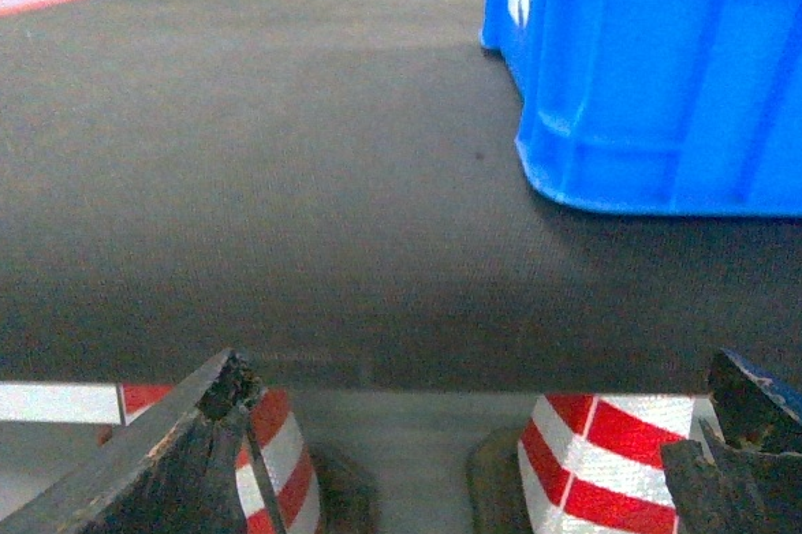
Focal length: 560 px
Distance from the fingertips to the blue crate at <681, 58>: 15 centimetres.
